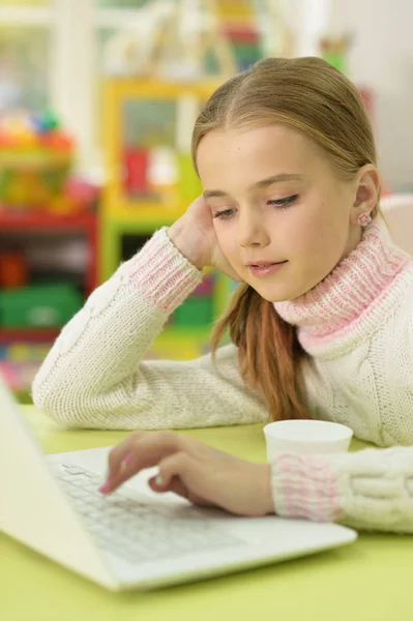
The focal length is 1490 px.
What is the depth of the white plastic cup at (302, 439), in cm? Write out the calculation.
Edge pixels: (265, 443), (352, 430)
Physical size ~ 7.3 cm
Apparent size = sqrt((352 - 265)**2 + (443 - 430)**2) = 88 px
Distance = focal length * physical size / apparent size = 1490 * 7.3 / 88 = 123.6 cm
